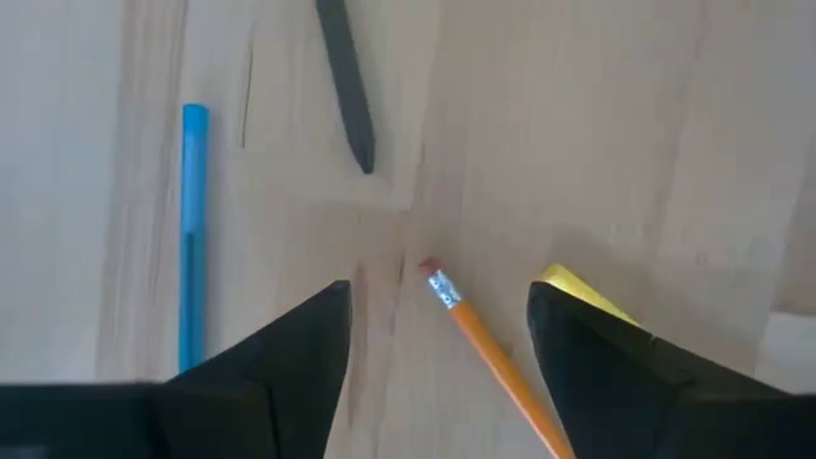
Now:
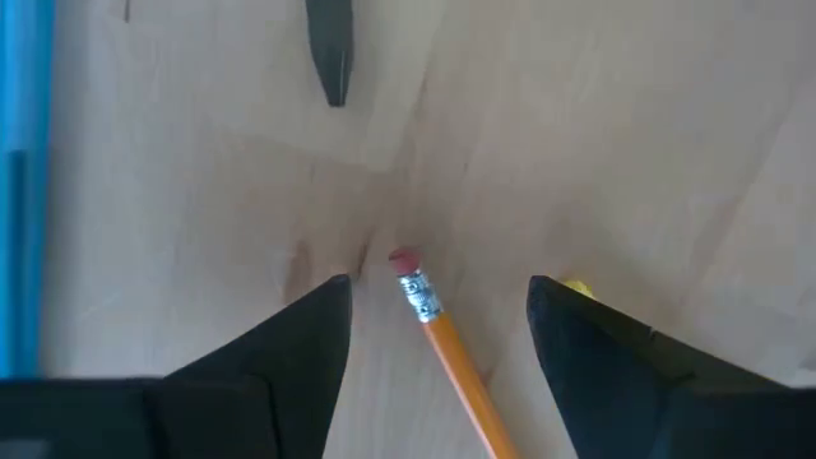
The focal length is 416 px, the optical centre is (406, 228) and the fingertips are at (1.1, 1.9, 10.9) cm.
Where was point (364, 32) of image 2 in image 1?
[379, 127]
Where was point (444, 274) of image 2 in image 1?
[460, 273]
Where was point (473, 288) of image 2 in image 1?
[486, 281]
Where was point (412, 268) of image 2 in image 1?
[434, 270]
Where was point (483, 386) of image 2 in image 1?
[507, 358]
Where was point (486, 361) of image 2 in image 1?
[506, 337]
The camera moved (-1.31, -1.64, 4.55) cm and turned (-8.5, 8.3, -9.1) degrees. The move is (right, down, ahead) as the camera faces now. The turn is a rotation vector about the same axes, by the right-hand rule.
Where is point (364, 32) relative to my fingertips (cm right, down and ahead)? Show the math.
Same point in image 1: (379, 127)
Lens distortion: small
Corrected for the turn = (379, 127) rotated by (8.5, -8.3, 9.1) degrees = (337, 48)
Shift in x = 337 - 364 = -27 px
Pixels from centre = 337 - 406 = -69 px
Depth = (focal length * move right - pixels from centre * move ahead) / shift = (416 * (-1.31) - (-69) * 4.55) / (-27) = (-544.96 - (-313.95)) / (-27) = -231.01 / (-27) = 8.6 cm
Right of the camera = (x - centre x) * depth / focal length = (364 - 406) * 8.6 / 416 = -0.9 cm
Down from the camera = (y - centre y) * depth / focal length = (32 - 228) * 8.6 / 416 = -4.1 cm
Offset = (right, down, depth) - fingertips = (-0.9, -4.1, 8.6) - (1.1, 1.9, 10.9) = (-2.0, -6.0, -2.3) cm
Between the fingers? no
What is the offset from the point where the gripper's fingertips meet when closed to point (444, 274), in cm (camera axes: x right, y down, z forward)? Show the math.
Same point in image 1: (460, 273)
Lens distortion: small
Corrected for the turn = (460, 273) rotated by (8.5, -8.3, 9.1) degrees = (397, 214)
Shift in y = 214 - 274 = -60 px
Pixels from centre = 214 - 228 = -14 px
Depth = (focal length * move down - pixels from centre * move ahead) / shift = (416 * (-1.64) - (-14) * 4.55) / (-60) = (-682.24 - (-63.7)) / (-60) = -618.54 / (-60) = 10.3 cm
Right of the camera = (x - centre x) * depth / focal length = (444 - 406) * 10.3 / 416 = 0.9 cm
Down from the camera = (y - centre y) * depth / focal length = (274 - 228) * 10.3 / 416 = 1.1 cm
Offset = (right, down, depth) - fingertips = (0.9, 1.1, 10.3) - (1.1, 1.9, 10.9) = (-0.2, -0.8, -0.6) cm
Between the fingers? yes
